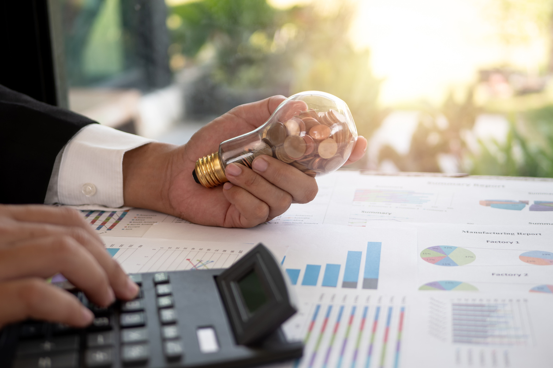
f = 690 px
(1) What depth does the camera see the glass light bulb at (289, 139) at (millimetres)?
Solution: 455
(2) Give an estimate of the distance between the glass light bulb at (289, 139) and the white dress shirt cuff at (93, 167). Report lengths in millimetres.
Solution: 160
(3) What's the range from the camera to the white dress shirt cuff (millimetres)?
Solution: 519
